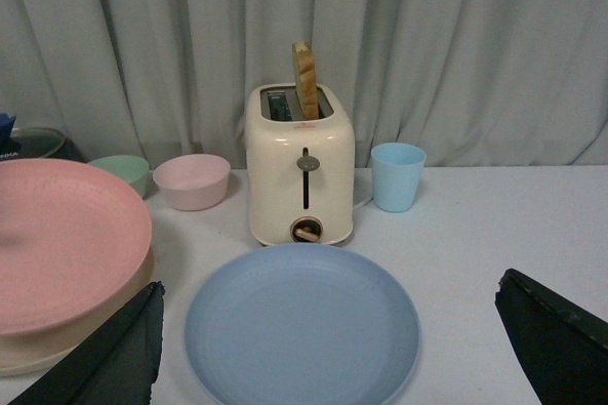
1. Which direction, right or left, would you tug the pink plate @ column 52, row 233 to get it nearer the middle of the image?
right
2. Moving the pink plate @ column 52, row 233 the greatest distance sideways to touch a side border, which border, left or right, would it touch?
right
